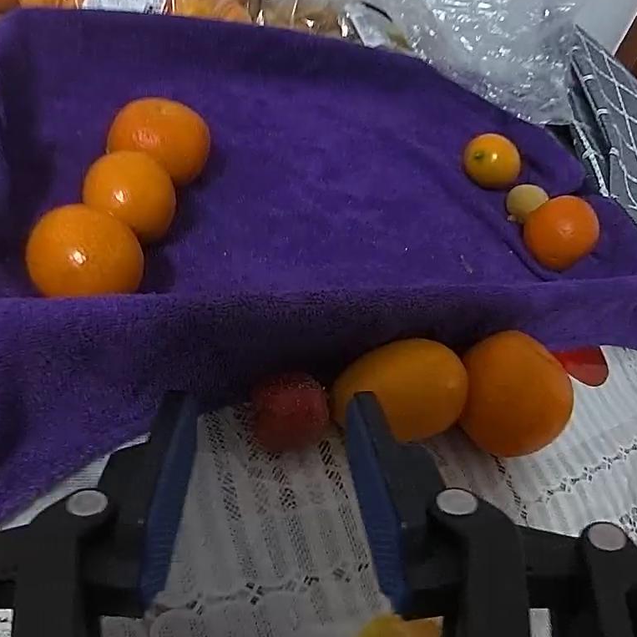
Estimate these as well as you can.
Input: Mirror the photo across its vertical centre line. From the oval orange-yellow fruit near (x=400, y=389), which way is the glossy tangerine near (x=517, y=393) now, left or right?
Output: left
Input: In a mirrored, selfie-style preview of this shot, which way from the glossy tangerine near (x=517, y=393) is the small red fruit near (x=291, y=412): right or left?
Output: right
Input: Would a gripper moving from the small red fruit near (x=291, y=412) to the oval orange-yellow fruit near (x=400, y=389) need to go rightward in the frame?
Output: yes
